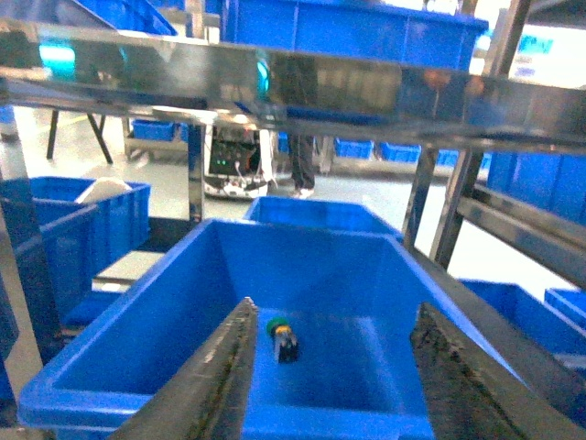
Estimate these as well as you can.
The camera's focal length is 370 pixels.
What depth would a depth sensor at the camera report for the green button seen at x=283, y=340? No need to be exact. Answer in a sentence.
The distance from the camera to the green button seen at x=283, y=340 is 22 inches.
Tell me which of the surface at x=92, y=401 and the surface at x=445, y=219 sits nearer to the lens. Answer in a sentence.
Of the surface at x=445, y=219 and the surface at x=92, y=401, the one nearer the lens is the surface at x=92, y=401.
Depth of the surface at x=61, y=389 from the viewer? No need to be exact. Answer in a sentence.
The distance from the camera to the surface at x=61, y=389 is 10 inches.
